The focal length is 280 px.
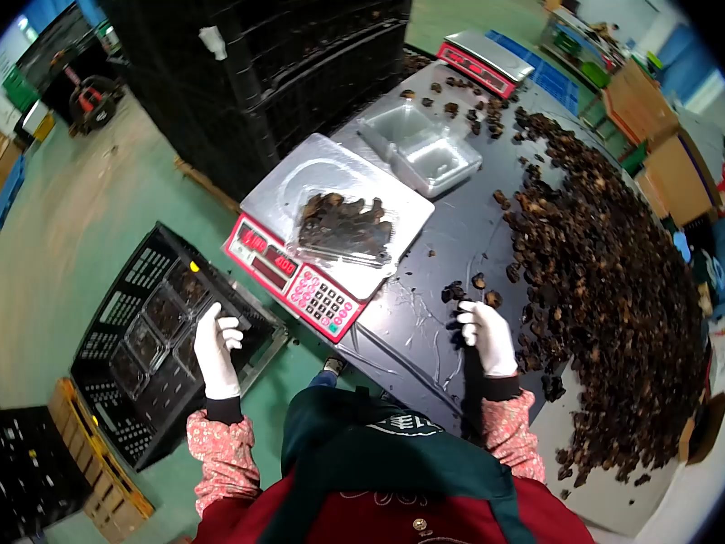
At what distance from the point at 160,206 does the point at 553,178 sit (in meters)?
2.060

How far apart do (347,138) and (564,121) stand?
856 millimetres

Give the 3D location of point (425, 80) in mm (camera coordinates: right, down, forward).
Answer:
(206, -604, 707)

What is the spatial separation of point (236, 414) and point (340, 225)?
0.331 meters

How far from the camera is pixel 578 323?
20.47 inches

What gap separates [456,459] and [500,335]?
237 millimetres

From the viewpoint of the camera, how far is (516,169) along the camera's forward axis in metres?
0.651

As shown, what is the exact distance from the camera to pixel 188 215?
1.410m

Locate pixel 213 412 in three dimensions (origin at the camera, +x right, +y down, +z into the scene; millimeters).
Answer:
(-218, 205, 325)

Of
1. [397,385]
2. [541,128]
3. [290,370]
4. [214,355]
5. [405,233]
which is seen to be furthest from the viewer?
[290,370]

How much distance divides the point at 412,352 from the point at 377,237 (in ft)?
0.798

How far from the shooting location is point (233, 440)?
0.318 metres

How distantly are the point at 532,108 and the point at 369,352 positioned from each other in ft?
3.227

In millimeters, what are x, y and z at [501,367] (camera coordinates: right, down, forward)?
(226, 151, 389)

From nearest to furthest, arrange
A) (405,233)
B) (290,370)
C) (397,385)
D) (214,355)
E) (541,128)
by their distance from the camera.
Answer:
(214,355), (405,233), (397,385), (541,128), (290,370)

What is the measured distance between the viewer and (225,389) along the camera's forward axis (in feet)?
1.101

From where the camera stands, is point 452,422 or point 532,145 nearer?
point 452,422

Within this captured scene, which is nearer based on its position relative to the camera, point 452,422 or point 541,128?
point 452,422

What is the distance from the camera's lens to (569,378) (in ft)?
1.695

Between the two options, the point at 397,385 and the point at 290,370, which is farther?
the point at 290,370

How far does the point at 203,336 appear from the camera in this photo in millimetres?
367

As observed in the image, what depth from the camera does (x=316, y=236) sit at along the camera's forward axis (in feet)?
1.357

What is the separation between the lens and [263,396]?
3.811 ft
